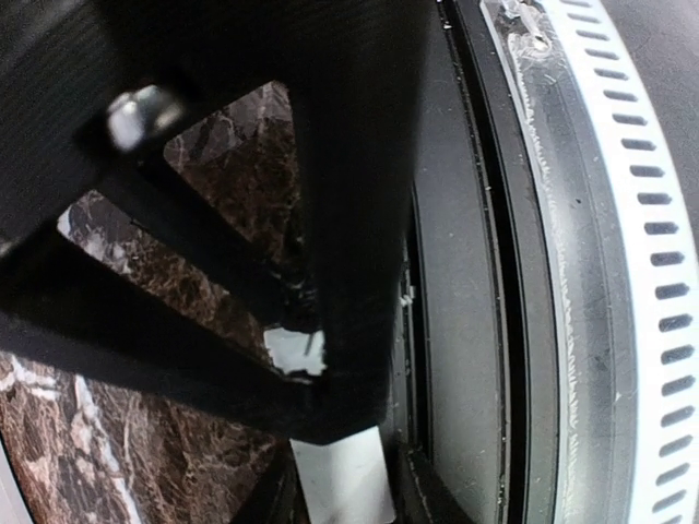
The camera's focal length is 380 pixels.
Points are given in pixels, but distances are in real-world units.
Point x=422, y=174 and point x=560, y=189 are five centimetres apart.
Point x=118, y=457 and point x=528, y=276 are fourteen centimetres apart.
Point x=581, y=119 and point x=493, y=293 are seven centimetres apart.
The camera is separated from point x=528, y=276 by ten centimetres.
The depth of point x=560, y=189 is ten centimetres.
